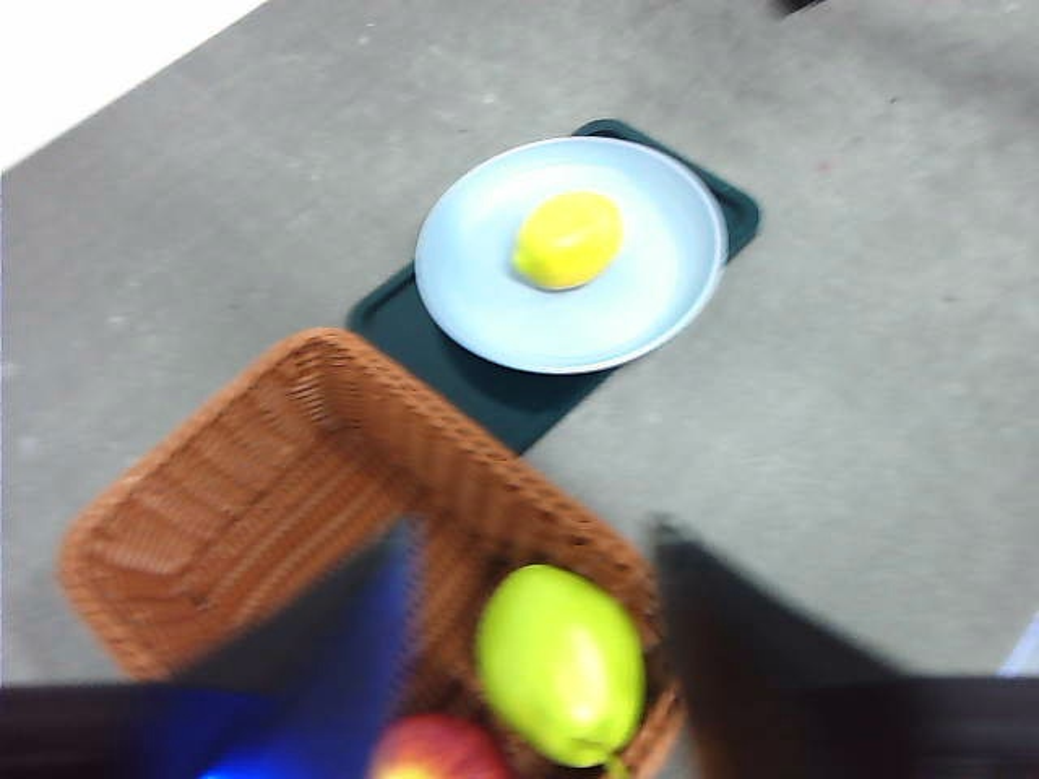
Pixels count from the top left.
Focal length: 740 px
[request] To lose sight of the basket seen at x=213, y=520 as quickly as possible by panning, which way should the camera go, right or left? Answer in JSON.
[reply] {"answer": "right"}
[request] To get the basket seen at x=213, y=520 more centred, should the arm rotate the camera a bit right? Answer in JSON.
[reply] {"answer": "no"}
